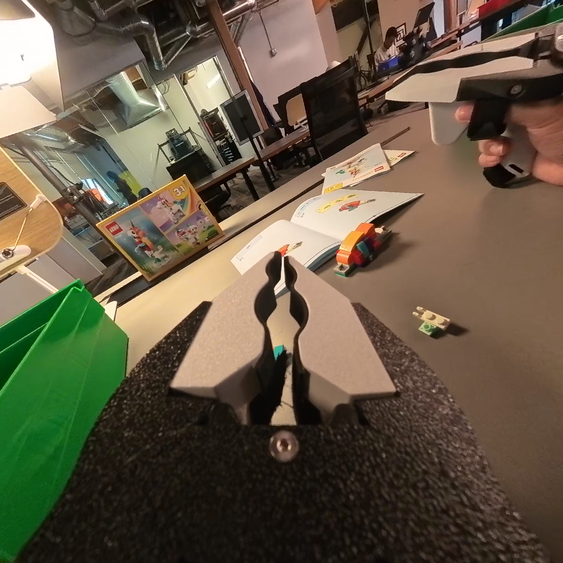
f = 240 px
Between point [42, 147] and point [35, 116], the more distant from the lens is point [42, 147].
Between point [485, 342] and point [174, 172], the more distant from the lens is point [174, 172].
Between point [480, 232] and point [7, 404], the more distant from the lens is point [480, 232].
